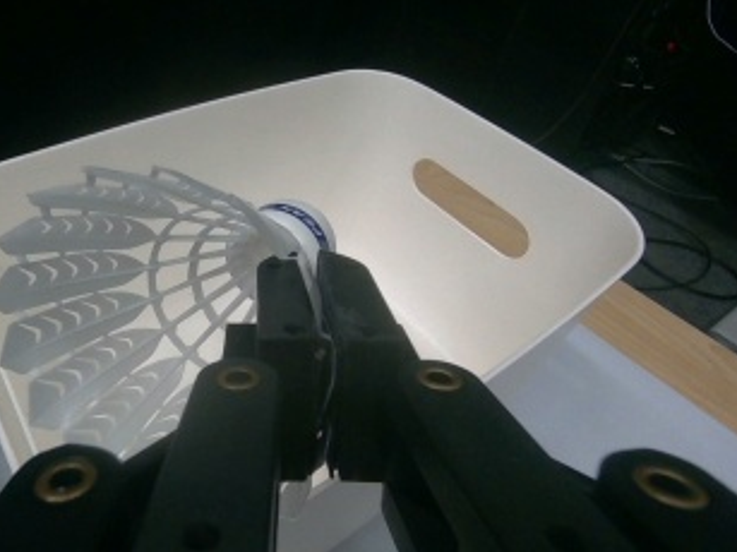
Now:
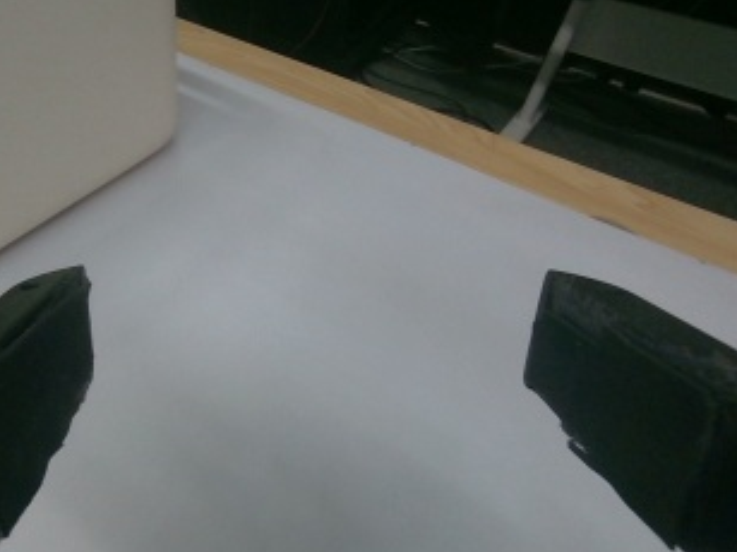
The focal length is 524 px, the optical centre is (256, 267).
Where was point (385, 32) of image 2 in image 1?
[619, 137]
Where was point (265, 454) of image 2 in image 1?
out of view
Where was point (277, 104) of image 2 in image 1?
[610, 365]
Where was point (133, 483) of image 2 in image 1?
out of view
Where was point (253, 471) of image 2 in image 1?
out of view
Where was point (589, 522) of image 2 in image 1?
out of view
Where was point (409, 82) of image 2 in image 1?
[638, 200]
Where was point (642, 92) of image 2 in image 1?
out of view
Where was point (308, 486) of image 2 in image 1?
out of view
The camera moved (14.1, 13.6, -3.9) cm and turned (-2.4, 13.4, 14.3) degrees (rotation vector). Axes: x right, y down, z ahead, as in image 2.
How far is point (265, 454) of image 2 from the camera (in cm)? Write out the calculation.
Same point in image 1: out of view, so can't triangulate
Depth ≈ 23.3 cm
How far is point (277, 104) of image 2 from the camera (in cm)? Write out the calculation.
Same point in image 1: (610, 365)
Lens distortion: small
Corrected for the turn = (610, 365) rotated by (2.4, -13.4, -14.3) degrees = (462, 267)
Parallax in x = 462 − 277 = 185 px
Pixels from centre = 462 − 256 = 206 px
Depth = (focal length × move right − pixels from centre × move ahead) ÷ parallax = (524 × 14.1 − 206 × (-3.9)) ÷ 185 = (7388.4 − (-803.4)) ÷ 185 = 8191.8 ÷ 185 = 44.3 cm
